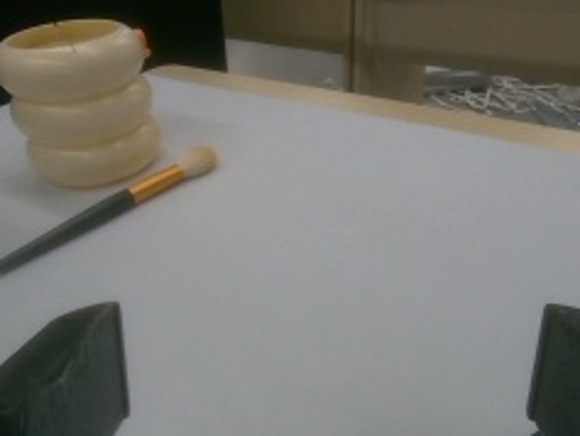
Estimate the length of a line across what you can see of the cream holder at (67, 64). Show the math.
True span ≈ 9.7 cm
Opposite edges: (12, 114), (150, 93)
Span in the image = √((150 - 12)² + (114 - 93)²) = 140 px
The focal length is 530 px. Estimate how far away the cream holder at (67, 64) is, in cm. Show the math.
Distance from the camera = focal length · true span / span in the image = 530 · 9.7 / 140 = 36.7 cm
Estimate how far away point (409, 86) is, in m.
2.090
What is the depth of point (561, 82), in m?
1.480
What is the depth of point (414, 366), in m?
0.244
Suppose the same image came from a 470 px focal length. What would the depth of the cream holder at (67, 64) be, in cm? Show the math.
Distance from the camera = focal length · true span / span in the image = 470 · 9.7 / 140 = 32.6 cm
